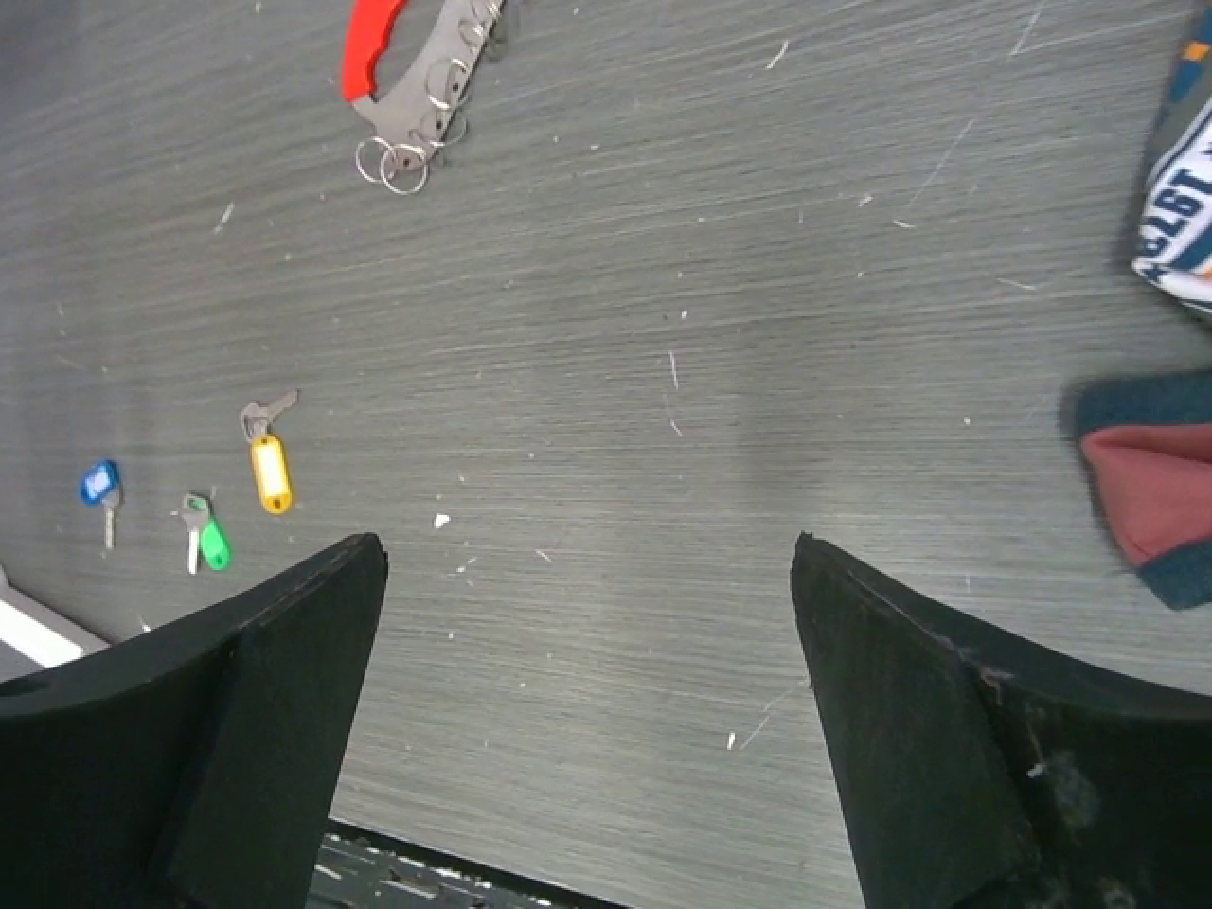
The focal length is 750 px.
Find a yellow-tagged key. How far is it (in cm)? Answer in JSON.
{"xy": [258, 417], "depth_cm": 45.7}
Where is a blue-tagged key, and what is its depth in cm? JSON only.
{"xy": [99, 483], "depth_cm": 52.5}
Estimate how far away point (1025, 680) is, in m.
0.075
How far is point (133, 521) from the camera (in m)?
0.522
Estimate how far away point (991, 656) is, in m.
0.085
